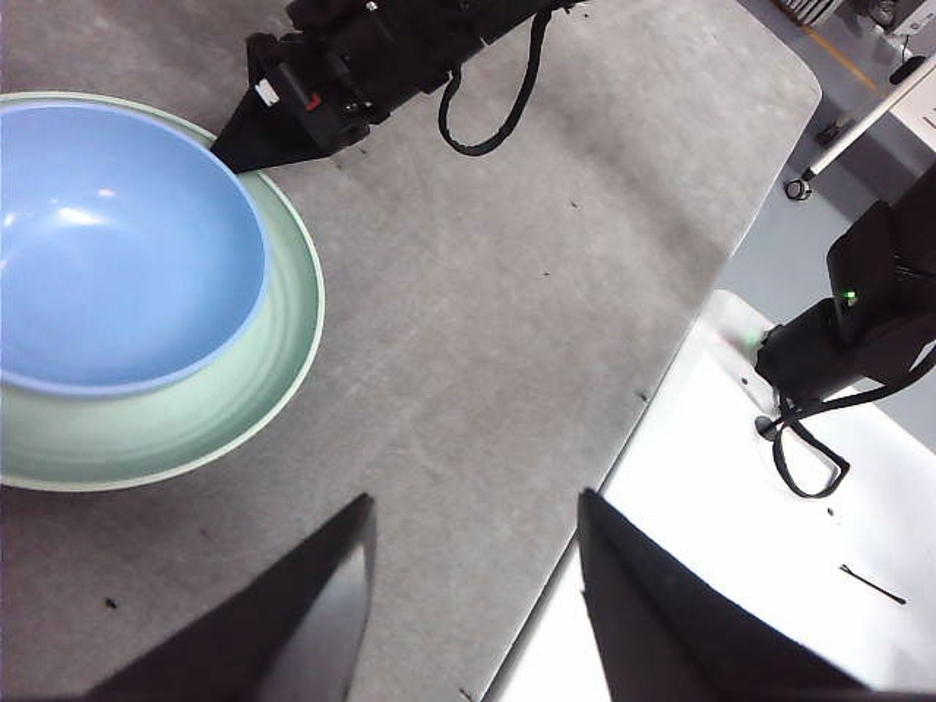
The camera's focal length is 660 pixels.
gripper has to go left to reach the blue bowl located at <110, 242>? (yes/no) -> yes
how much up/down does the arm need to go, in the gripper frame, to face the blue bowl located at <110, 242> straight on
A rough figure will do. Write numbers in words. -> eleven millimetres up
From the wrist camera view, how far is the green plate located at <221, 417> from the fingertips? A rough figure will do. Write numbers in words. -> two hundred four millimetres
